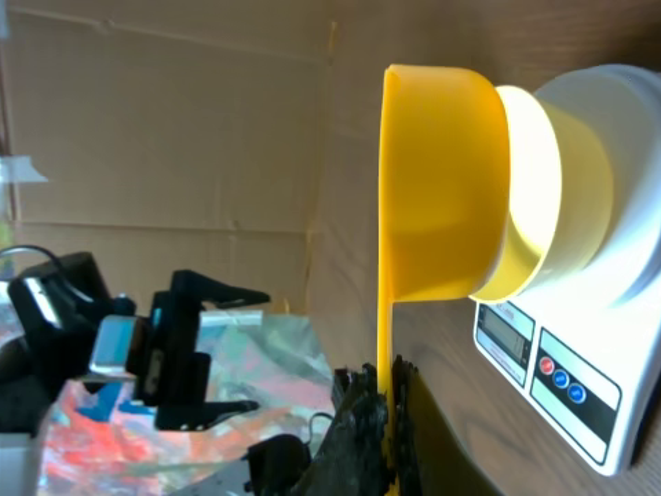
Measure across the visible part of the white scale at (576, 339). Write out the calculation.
Real span: about 21.6 cm
Opposite edges: (552, 426), (650, 72)
Span in the image = sqrt((650 - 552)^2 + (426 - 72)^2) = 367 px
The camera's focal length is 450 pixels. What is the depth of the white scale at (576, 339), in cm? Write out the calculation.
Depth = focal length * real span / span in the image = 450 * 21.6 / 367 = 26.5 cm
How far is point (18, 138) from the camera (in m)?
0.837
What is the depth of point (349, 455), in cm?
6.1
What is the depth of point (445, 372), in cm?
45.4
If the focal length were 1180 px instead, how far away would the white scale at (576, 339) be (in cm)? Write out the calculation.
Depth = focal length * real span / span in the image = 1180 * 21.6 / 367 = 69.4 cm
